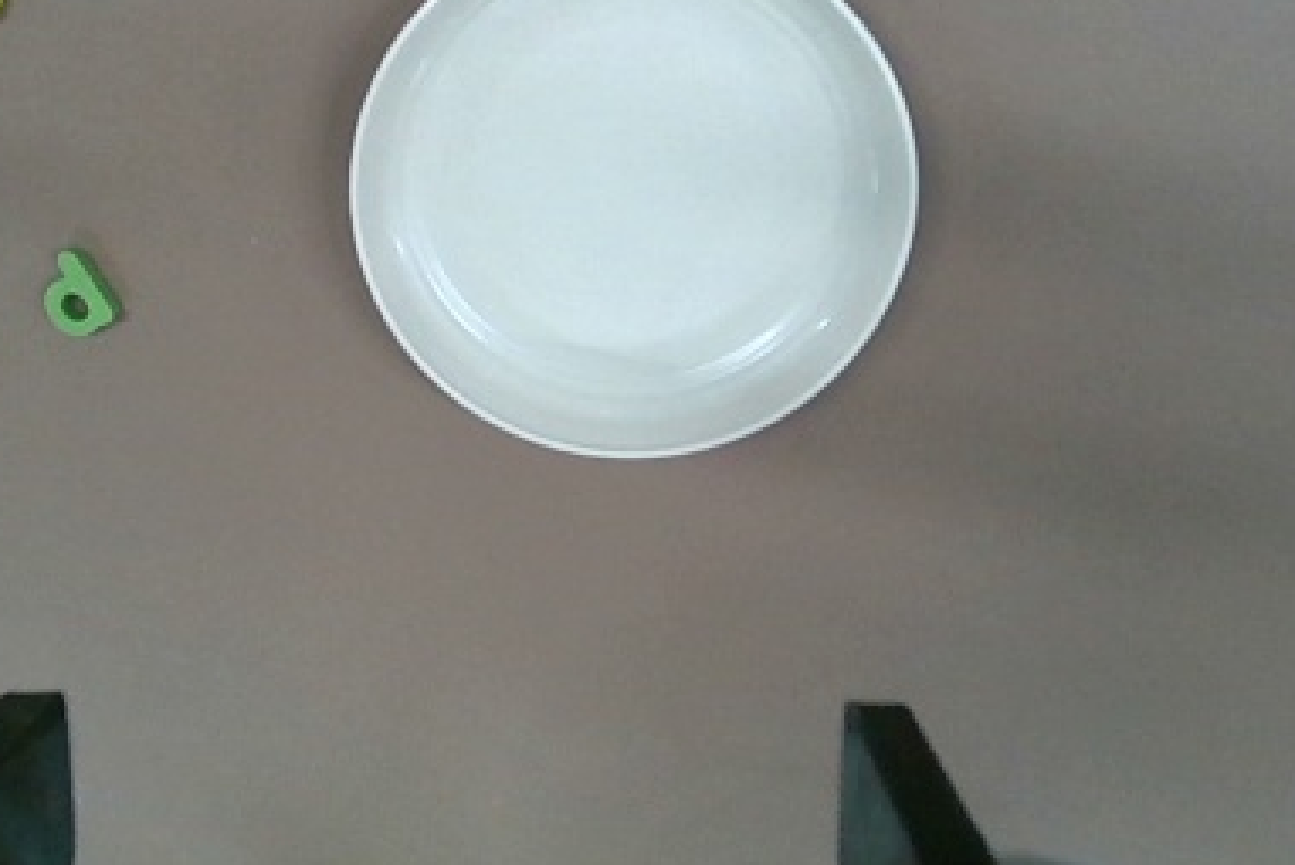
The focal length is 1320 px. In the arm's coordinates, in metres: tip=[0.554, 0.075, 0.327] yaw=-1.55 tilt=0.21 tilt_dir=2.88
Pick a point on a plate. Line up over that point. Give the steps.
Plate: at (632, 161)
Where the gripper would land: (566, 137)
Offset right in the picture: about 0.024 m
Offset up in the picture: about -0.009 m
Picture right, in the arm's axes = (cos(yaw), sin(yaw)) = (cos(-1.55), sin(-1.55)) = (0.021, -1.000)
Picture up, in the arm's axes = (-sin(yaw), cos(yaw)) = (1.000, 0.021)
Move = offset right * picture right + offset up * picture up = 0.024 * (0.021, -1.000) + (-0.009) * (1.000, 0.021) = (-0.008, -0.024) m
New position = tip + move = (0.554, 0.075) + (-0.008, -0.024) = (0.546, 0.051) m
Distance to move = sqrt((-0.008)^2 + (-0.024)^2) = 0.025 m
Lined up before moving (within 0.02 m)? 0.025 >= 0.02, so no
